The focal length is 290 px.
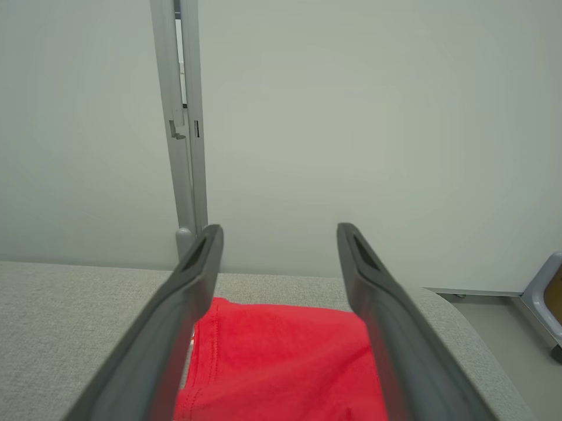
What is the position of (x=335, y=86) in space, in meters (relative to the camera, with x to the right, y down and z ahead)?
(0.076, -0.174, 0.406)

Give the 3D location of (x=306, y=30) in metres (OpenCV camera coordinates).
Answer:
(0.033, -0.231, 0.365)

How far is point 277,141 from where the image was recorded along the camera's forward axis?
0.443 metres

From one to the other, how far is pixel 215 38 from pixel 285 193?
0.252 m

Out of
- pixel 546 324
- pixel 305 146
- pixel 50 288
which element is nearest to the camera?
pixel 50 288

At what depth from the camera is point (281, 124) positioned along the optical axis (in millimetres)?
429

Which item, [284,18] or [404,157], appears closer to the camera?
[284,18]

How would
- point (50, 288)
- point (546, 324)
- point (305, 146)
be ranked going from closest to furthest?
point (50, 288) < point (305, 146) < point (546, 324)

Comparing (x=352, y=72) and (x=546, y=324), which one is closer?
(x=352, y=72)

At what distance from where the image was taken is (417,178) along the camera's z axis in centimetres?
50.7

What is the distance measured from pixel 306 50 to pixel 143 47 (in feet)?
0.699

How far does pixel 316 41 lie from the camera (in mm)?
373

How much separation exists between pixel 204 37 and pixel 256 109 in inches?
4.38

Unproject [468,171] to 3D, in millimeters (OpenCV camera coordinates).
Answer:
(329, -70, 514)

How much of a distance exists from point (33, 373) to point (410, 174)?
0.556m

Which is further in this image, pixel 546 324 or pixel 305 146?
pixel 546 324

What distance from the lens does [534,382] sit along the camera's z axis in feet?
2.275

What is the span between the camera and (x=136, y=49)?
0.363m

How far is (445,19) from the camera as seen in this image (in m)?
0.376

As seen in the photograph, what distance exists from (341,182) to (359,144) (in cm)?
7.0

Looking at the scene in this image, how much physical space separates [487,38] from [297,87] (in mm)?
272

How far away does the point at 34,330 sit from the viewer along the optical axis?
277 millimetres

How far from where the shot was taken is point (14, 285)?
322 mm
